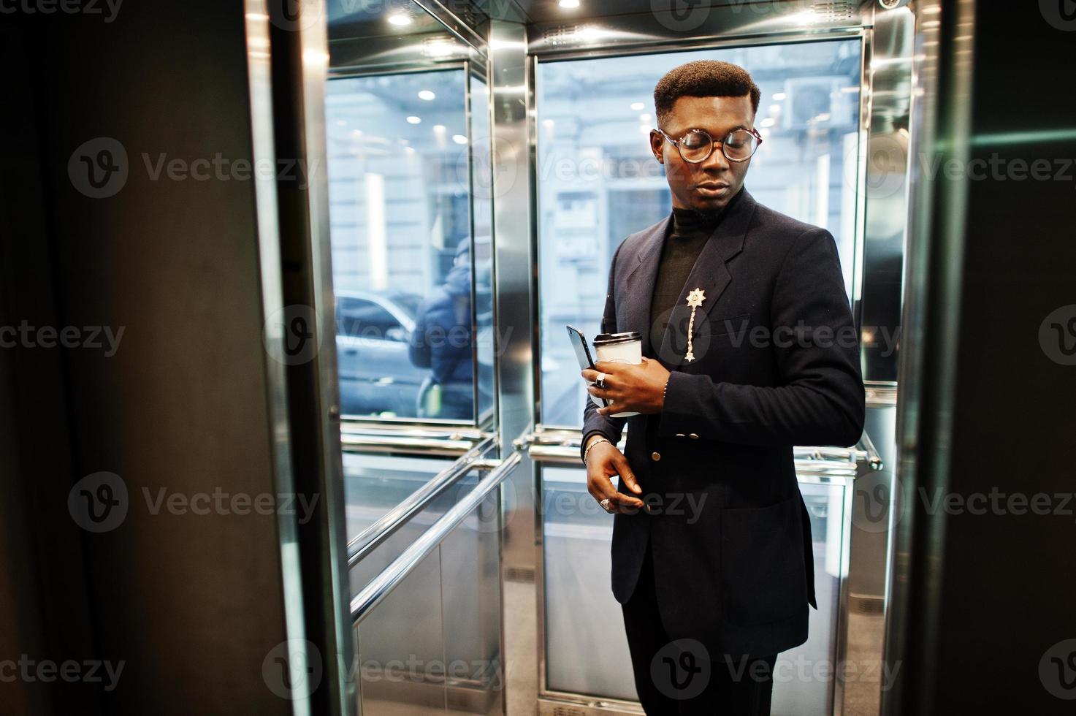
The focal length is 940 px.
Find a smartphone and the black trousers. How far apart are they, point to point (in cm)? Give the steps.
Smartphone: at (582, 353), depth ≈ 143.8 cm
Black trousers: at (689, 665), depth ≈ 138.6 cm
Offset in the image plane ≈ 48.7 cm
Depth offset = 143.8 − 138.6 = 5.2 cm
Straight-line distance = √(offset in the image plane² + depth offset²) = √(48.7² + 5.2²) = 49.0 cm
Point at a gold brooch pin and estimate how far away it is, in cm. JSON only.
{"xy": [691, 323], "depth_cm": 137.6}
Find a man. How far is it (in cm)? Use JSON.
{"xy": [716, 410], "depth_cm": 130.0}
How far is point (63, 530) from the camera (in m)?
1.265
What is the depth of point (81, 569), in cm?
129.8
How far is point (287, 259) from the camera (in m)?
1.188
